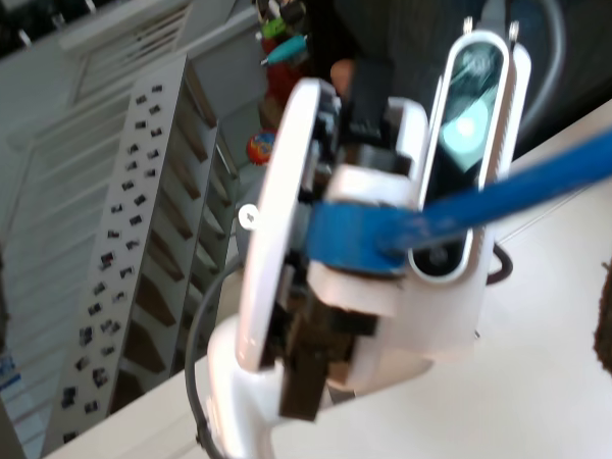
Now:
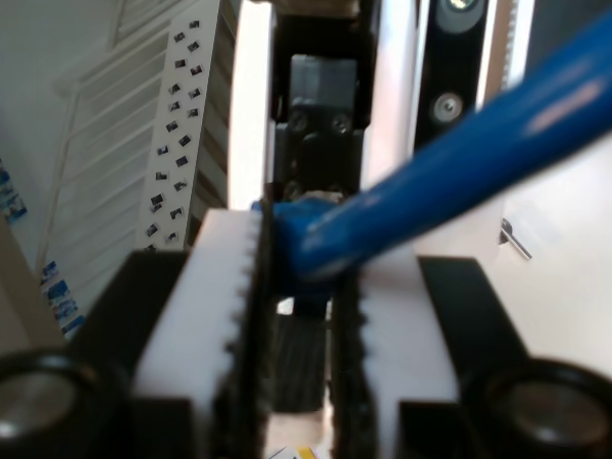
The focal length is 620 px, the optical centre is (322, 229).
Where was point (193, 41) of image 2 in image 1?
[154, 104]
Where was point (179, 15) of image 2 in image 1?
[142, 79]
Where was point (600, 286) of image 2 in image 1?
[543, 366]
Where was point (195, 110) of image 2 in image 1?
[152, 171]
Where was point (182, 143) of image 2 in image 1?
[137, 202]
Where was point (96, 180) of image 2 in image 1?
[45, 236]
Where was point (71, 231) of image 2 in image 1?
[15, 287]
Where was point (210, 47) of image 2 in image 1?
[172, 111]
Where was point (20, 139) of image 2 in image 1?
out of view
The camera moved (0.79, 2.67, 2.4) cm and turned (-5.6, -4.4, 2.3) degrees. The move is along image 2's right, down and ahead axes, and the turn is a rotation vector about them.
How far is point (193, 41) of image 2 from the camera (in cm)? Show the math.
Match in image 1: (154, 104)
Lens distortion: small
With the camera's turn undone = (154, 104) rotated by (5.6, 4.4, -2.3) degrees = (195, 48)
Parallax in y = 48 - 41 = 7 px, too small to triangulate
Estimated depth ≈ 337.0 cm
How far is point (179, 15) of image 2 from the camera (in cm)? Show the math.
Match in image 1: (142, 79)
Lens distortion: small
With the camera's turn undone = (142, 79) rotated by (5.6, 4.4, -2.3) degrees = (181, 23)
Parallax in y = 23 - 15 = 8 px, too small to triangulate
Estimated depth ≈ 337.0 cm
